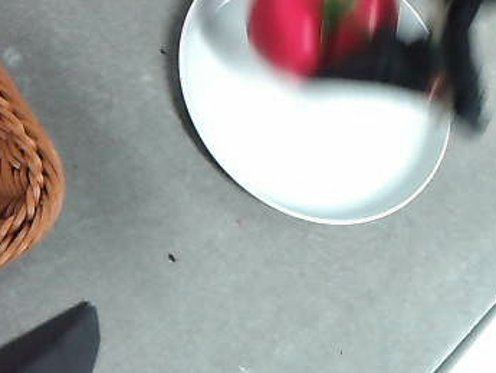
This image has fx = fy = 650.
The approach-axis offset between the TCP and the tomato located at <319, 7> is 193 millimeters.
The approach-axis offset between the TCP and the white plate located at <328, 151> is 285 millimeters.
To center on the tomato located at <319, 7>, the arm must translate left.
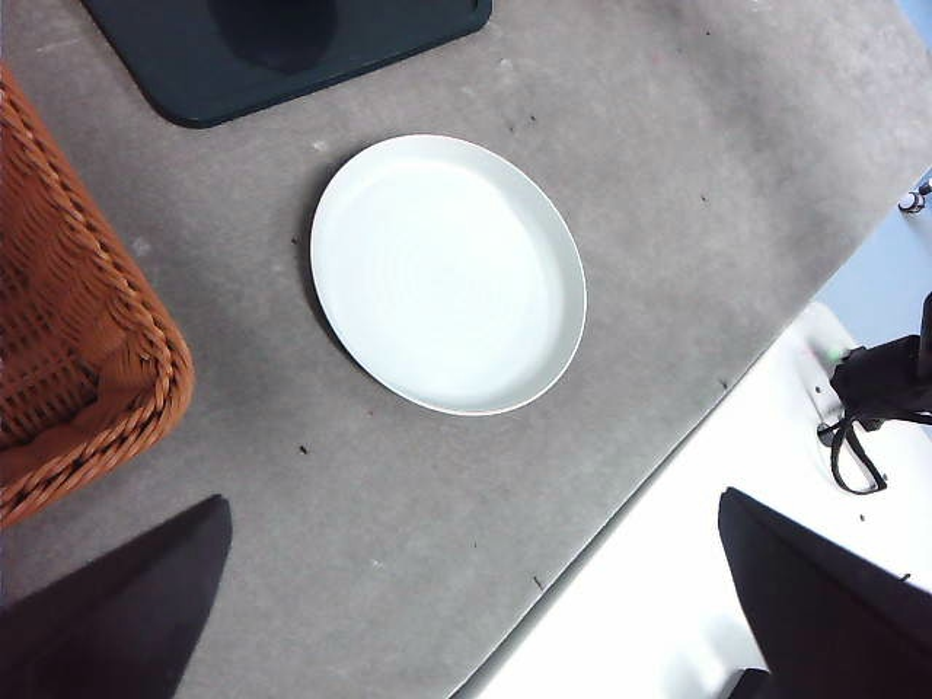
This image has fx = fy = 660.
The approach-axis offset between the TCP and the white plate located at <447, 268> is 311 millimeters.
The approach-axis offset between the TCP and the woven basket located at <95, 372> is 182 millimeters.
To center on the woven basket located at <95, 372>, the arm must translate left.
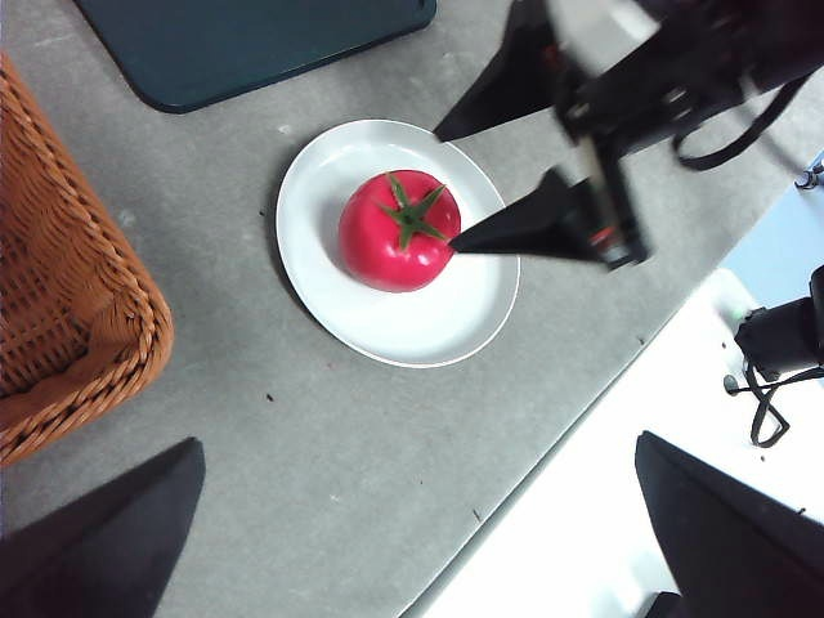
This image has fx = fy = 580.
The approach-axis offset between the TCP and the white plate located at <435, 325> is 284 millimeters.
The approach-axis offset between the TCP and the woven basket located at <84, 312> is 183 millimeters.
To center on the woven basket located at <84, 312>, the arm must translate left.
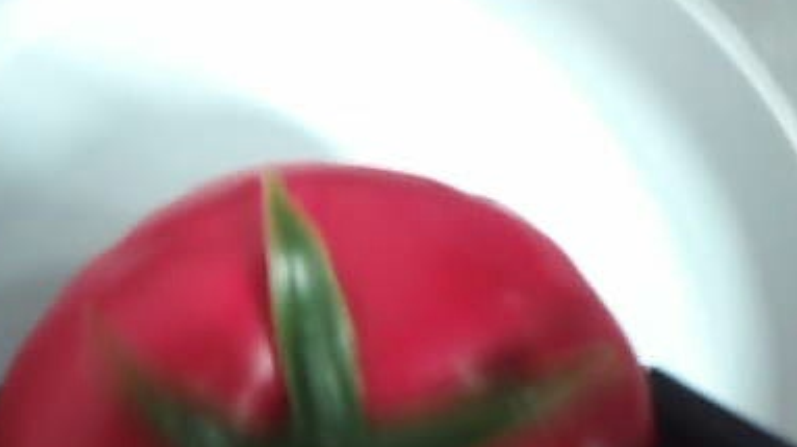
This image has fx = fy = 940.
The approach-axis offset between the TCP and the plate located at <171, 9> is 56 millimeters.
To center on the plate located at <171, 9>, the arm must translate left.
